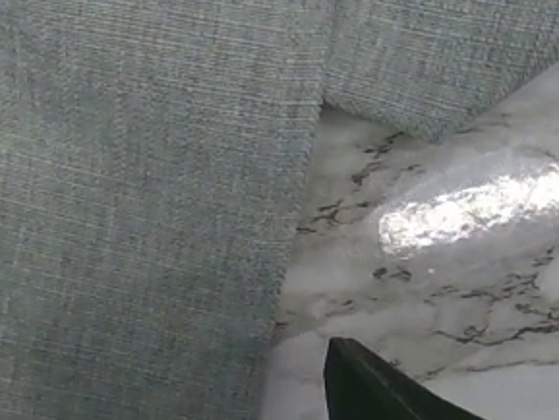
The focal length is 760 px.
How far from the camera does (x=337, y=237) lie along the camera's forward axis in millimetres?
177

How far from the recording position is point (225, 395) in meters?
0.174

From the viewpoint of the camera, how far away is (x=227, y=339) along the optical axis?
174 mm

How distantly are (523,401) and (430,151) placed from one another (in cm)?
6.0

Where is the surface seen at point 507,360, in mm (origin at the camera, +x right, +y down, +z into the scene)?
(51, 34, 176)

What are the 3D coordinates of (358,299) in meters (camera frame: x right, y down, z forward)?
(0.018, 0.021, 0.177)

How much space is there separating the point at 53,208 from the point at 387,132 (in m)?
0.080

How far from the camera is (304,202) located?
177 mm

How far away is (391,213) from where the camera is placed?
0.582ft

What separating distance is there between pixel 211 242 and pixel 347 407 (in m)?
0.055

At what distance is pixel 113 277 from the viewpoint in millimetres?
176

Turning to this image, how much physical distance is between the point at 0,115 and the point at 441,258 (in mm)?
108

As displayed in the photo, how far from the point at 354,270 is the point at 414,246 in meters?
0.014

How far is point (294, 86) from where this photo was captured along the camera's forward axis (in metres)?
0.167

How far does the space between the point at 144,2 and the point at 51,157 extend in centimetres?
4.4

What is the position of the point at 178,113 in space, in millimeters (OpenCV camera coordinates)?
(-23, -21, 168)

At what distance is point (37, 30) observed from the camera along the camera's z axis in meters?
0.159

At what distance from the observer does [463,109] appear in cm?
16.5
